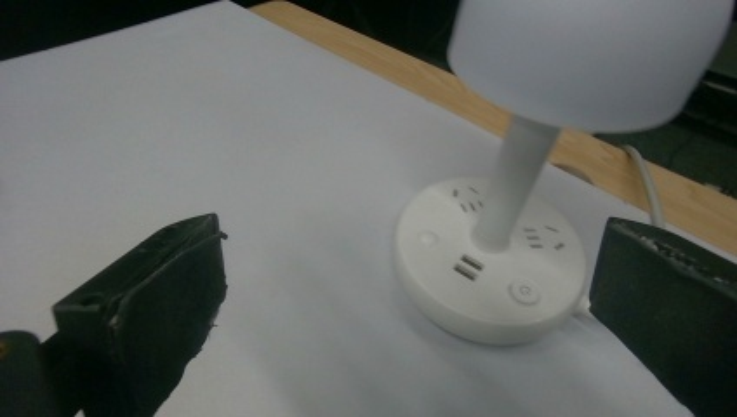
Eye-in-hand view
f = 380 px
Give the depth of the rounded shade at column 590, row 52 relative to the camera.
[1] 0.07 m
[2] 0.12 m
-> [2]
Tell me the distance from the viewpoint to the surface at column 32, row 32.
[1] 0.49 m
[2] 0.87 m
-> [1]
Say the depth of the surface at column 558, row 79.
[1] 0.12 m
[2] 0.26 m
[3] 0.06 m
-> [1]
